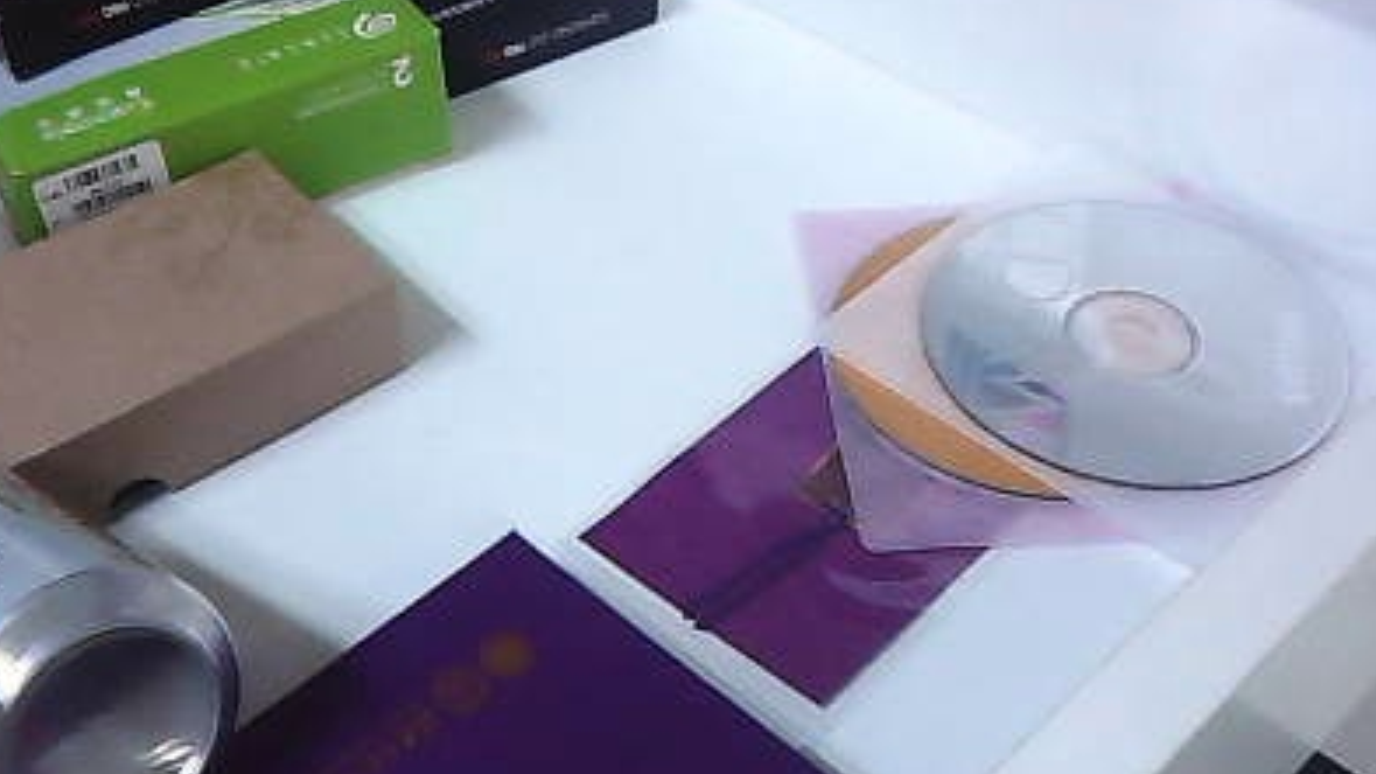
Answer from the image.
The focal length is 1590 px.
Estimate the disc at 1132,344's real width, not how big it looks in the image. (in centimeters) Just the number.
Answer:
11
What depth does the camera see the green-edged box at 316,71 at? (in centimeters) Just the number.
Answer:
49
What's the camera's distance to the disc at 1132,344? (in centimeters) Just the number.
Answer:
46
